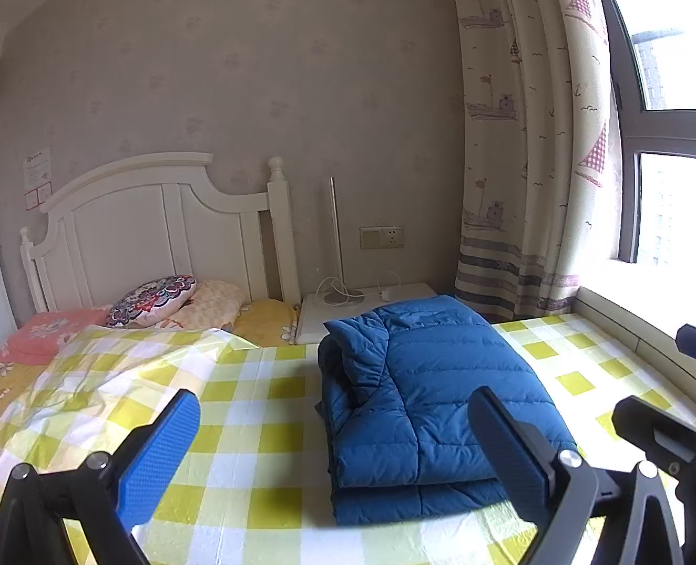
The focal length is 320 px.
What's the range from the camera to the surface at <584, 473> (centimeters)? -> ~5.4 centimeters
Tell me the distance between the surface at <297, 170> and the surface at <375, 240>. Give it in centimeters. -> ~41.6 centimeters
distance camera the surface at <465, 505>
Give it in centimeters. -> ~24.2 centimeters
nearer the camera? the surface at <297, 170> or the surface at <487, 554> -> The surface at <487, 554>
How much distance separates the camera from the surface at <567, 355> (centimeters)? -> ~48.8 centimeters
